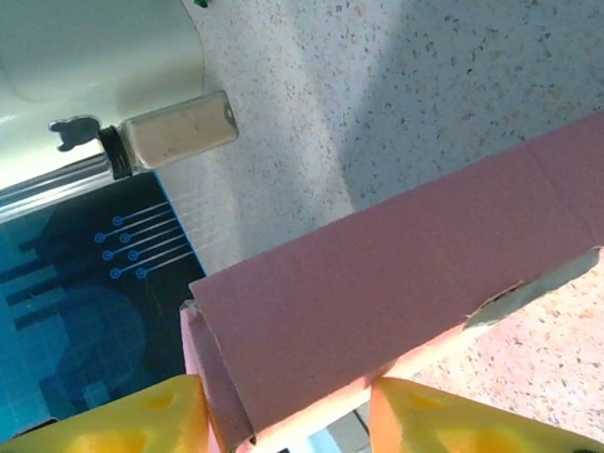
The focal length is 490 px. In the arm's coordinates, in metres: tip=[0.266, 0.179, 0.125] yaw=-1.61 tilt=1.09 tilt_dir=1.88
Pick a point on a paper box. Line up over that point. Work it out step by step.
Paper box: at (292, 328)
Where the gripper would land: (314, 390)
Gap right in the image ≈ -0.005 m
Gap up in the image ≈ 0.017 m
Image right, in the arm's axes = (cos(yaw), sin(yaw)) = (cos(-1.61), sin(-1.61)) = (-0.039, -0.999)
Image up, in the arm's axes = (-sin(yaw), cos(yaw)) = (0.999, -0.039)
Move = gap right × image right + gap up × image up = -0.005 × (-0.039, -0.999) + 0.017 × (0.999, -0.039) = (0.017, 0.004) m
Target = tip + move = (0.266, 0.179) + (0.017, 0.004) = (0.283, 0.183) m
Length of the move = √(0.017² + 0.004²) = 0.017 m
Already lined up (within 0.02 m)? 0.017 < 0.02, so yes
